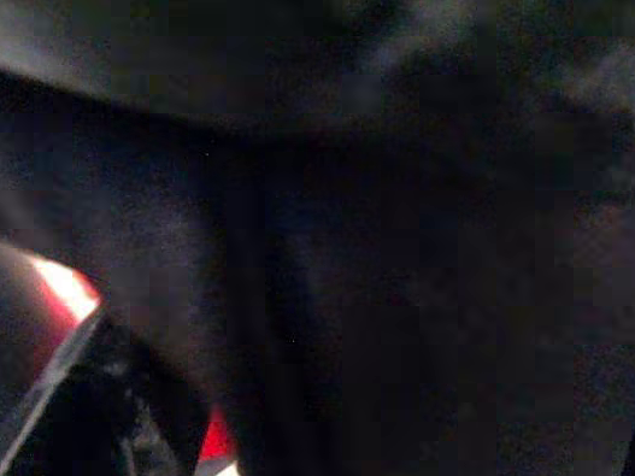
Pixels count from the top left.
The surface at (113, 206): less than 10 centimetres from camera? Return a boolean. True
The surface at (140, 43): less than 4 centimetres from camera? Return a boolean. False
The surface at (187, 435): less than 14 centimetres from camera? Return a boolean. True
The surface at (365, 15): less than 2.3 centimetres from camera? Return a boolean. False
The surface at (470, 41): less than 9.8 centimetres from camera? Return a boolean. True
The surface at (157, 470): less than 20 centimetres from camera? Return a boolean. True
